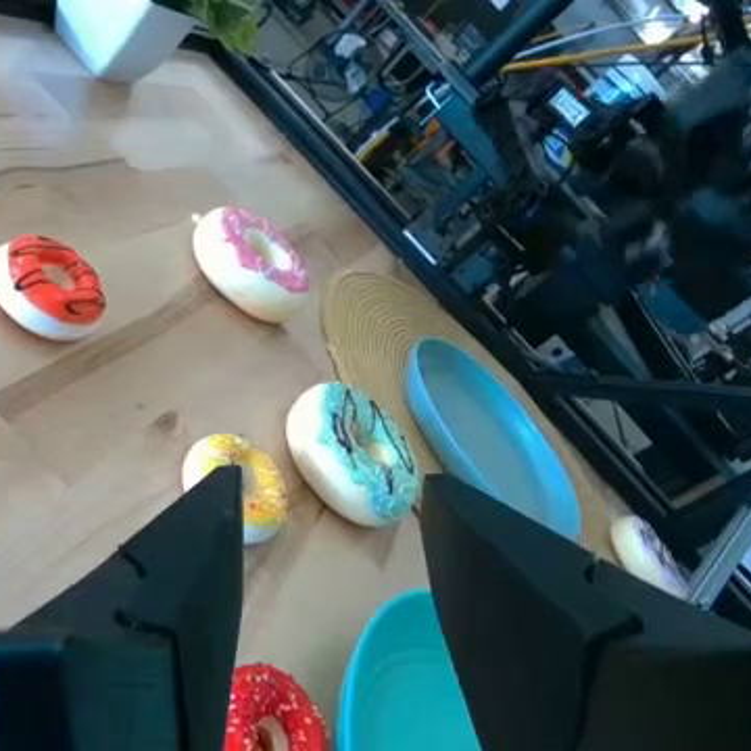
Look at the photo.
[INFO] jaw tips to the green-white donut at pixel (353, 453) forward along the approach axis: 0.219 m
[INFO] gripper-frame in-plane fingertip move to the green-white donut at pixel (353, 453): 0.026 m right, then 0.098 m down
